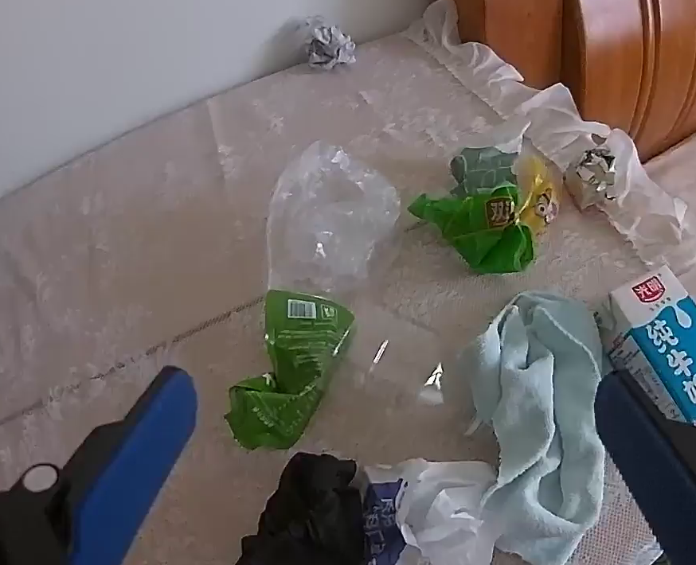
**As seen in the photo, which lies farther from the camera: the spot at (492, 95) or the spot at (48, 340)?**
The spot at (492, 95) is farther.

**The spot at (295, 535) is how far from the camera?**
Approximately 8.8 inches.

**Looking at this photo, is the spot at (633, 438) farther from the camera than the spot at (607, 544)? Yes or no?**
No.

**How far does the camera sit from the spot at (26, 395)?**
I'd say 13.4 inches.

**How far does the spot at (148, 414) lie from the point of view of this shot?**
3.7 inches from the camera.

